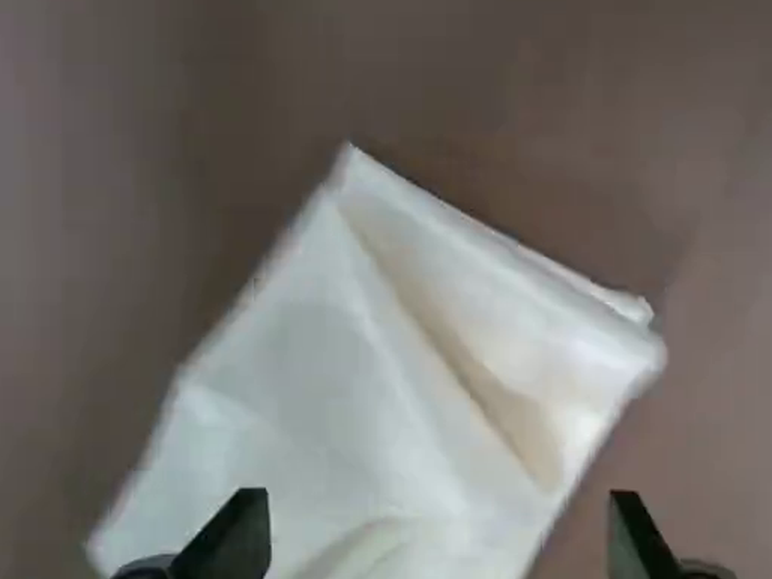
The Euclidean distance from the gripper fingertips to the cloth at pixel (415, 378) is 15 centimeters.
